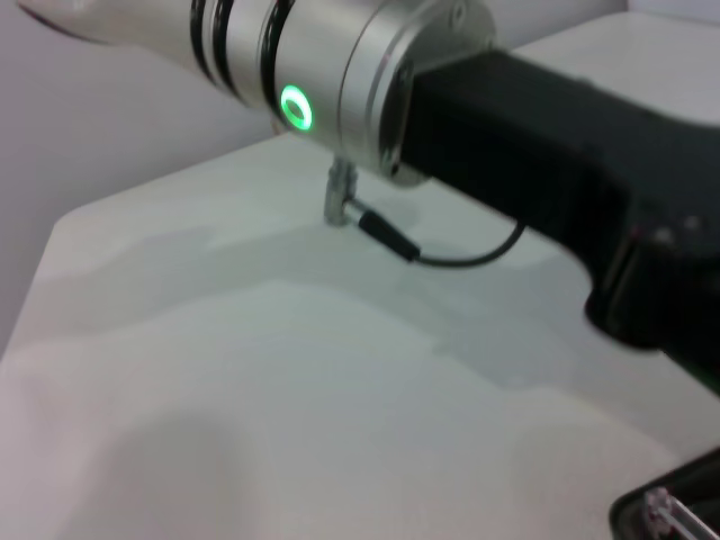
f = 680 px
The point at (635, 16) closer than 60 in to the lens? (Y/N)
Y
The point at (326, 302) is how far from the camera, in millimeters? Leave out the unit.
383
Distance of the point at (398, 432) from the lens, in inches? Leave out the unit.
11.2
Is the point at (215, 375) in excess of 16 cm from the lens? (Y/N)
Y
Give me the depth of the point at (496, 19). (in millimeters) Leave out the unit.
675
